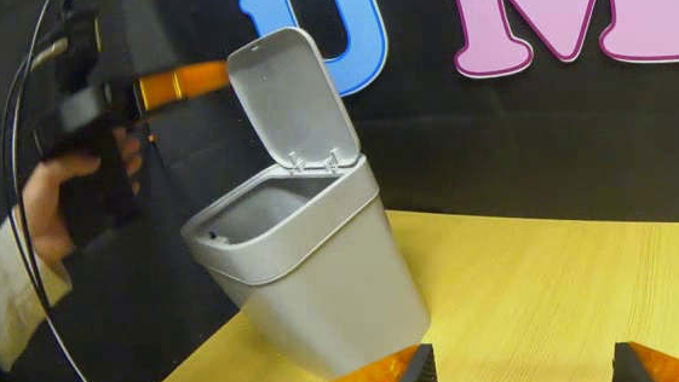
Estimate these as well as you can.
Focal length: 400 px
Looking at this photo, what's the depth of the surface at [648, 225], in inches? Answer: around 19.6 in
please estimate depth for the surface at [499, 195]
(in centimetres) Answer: around 68.2 cm
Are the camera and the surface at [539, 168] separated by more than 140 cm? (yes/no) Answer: no
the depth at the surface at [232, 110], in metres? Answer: around 1.179 m
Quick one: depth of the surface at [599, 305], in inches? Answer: around 16.3 in
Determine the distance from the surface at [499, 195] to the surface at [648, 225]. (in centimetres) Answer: around 28.8 cm
